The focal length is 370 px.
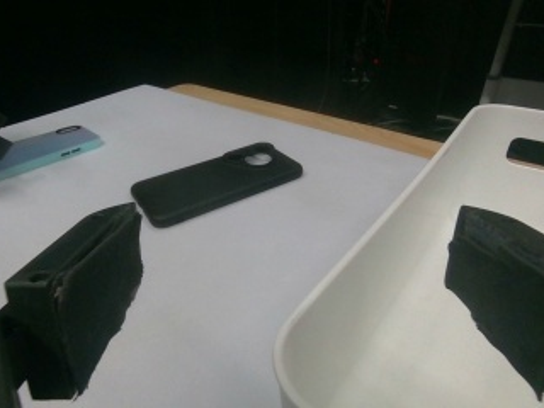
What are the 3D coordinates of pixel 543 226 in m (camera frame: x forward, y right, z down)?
(0.289, 0.207, 0.017)

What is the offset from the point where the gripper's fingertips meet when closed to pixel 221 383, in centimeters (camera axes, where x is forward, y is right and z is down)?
(8.7, -3.1, 9.1)

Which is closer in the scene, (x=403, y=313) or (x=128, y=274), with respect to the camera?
(x=128, y=274)

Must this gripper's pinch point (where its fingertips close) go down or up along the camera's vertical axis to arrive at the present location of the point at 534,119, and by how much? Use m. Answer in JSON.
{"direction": "up", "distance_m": 0.066}

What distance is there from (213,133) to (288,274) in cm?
27.1

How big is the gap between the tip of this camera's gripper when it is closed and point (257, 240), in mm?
190

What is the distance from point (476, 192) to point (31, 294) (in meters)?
0.32

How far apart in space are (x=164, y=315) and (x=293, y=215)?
142 mm

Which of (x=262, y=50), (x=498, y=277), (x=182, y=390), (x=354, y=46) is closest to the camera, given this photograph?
(x=498, y=277)

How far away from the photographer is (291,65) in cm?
156.1

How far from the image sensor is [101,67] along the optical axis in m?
1.19

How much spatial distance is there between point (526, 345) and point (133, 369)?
19.7 centimetres

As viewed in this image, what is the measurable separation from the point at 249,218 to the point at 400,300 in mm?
142

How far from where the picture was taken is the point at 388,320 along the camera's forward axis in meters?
0.23

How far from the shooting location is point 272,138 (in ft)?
1.52

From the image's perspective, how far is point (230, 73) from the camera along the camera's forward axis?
1.65m

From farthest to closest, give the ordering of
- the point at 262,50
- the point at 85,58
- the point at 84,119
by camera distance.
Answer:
the point at 262,50, the point at 85,58, the point at 84,119

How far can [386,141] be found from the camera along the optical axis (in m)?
0.50

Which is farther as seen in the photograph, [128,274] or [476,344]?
[476,344]

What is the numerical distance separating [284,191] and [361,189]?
0.07m

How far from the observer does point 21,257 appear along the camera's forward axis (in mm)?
285

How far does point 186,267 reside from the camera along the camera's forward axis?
0.27m

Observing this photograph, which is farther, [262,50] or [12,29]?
[262,50]

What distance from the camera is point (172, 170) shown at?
379 mm

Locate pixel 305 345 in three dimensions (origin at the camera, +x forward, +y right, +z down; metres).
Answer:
(0.133, 0.012, 0.051)

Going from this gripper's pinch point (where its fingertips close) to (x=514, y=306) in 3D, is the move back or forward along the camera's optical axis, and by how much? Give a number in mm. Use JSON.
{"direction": "back", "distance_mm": 36}

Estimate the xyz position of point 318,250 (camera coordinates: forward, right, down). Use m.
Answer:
(0.290, 0.036, 0.036)
